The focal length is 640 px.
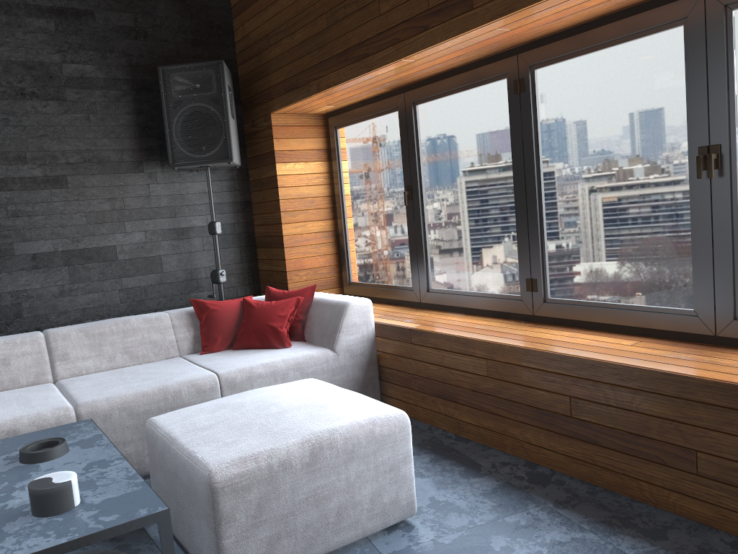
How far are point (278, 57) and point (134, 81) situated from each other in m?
1.07

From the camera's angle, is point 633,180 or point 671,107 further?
point 633,180

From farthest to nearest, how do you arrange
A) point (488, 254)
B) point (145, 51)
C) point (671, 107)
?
point (145, 51) > point (488, 254) > point (671, 107)

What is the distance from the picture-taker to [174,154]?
4.40 m

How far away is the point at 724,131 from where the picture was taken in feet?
8.05

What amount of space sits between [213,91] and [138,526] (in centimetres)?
328

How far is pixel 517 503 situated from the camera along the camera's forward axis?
8.26 feet

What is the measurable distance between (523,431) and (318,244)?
2.44 meters

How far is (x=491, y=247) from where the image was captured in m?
3.61

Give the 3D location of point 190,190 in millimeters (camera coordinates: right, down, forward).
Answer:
(-1348, -646, 4829)

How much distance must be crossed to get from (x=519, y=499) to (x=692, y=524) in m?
0.62

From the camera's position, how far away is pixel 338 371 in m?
3.65

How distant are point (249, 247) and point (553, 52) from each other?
2880 millimetres

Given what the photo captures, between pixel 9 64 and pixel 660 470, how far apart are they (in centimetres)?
437

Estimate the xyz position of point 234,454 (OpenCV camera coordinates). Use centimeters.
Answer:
(-44, 58, 210)

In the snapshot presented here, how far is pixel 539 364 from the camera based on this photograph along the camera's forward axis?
2.79 m

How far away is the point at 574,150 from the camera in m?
3.06

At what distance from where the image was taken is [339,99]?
14.2ft

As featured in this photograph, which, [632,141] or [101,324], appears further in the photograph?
[101,324]

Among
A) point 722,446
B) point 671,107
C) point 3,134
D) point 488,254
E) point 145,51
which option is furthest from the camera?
point 145,51

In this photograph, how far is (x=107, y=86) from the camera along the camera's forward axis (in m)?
4.47

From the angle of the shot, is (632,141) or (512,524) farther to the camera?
(632,141)

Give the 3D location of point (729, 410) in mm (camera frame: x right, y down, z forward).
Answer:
(1194, 447, 2116)
